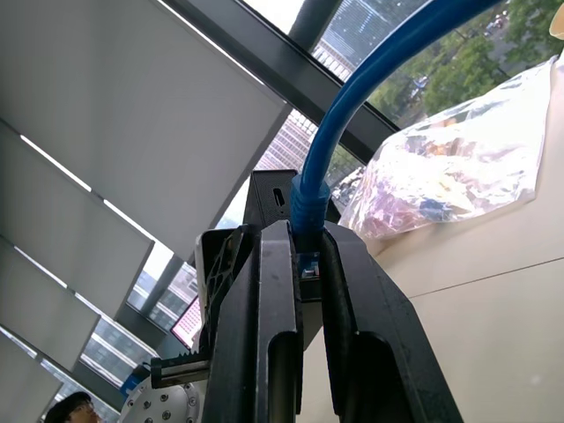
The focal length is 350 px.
* **which farther the surface at 352,284 vs the surface at 208,249:** The surface at 208,249
* **farther from viewpoint the surface at 540,93 vs the surface at 500,223:** The surface at 540,93
* **estimated 3D distance, the surface at 540,93 to the surface at 552,219:** 215 mm
* **distance camera to the surface at 352,278:** 70 mm
* **farther from viewpoint the surface at 552,219 vs the surface at 372,185:** The surface at 372,185
